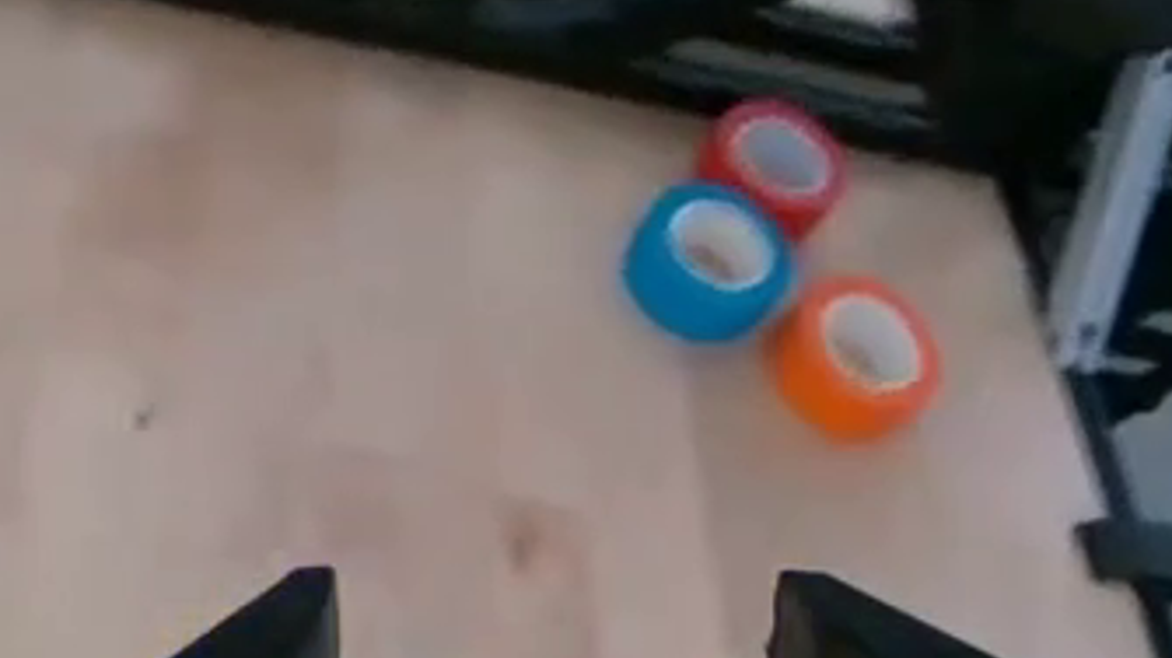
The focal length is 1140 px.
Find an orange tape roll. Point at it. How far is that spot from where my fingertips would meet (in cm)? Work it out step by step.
Where the fingertips would meet: at (548, 605), depth ≈ 11.0 cm
Orange tape roll: at (848, 344), depth ≈ 44.6 cm
Ahead = object depth - fingertip depth = 44.6 - 11.0 = 33.6 cm
Right of the fingertips ≈ 15.0 cm
Down from the fingertips ≈ -4.4 cm
Total distance = √(ahead² + right² + down²) = √(33.6² + 15.0² + (-4.4)²) = 37.1 cm
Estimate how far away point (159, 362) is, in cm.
38.0
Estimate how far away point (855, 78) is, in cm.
54.7
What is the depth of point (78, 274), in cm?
38.7
